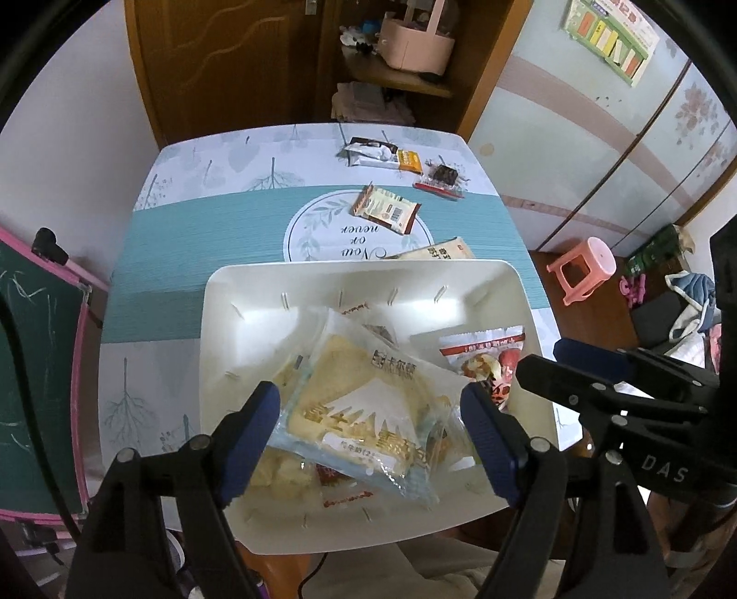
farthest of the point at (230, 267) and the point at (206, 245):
The point at (206, 245)
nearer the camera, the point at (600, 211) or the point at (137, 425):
The point at (137, 425)
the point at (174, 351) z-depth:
27cm
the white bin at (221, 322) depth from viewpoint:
25cm
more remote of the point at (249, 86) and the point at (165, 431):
The point at (249, 86)
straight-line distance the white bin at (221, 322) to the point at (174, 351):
10cm
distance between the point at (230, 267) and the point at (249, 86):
124cm
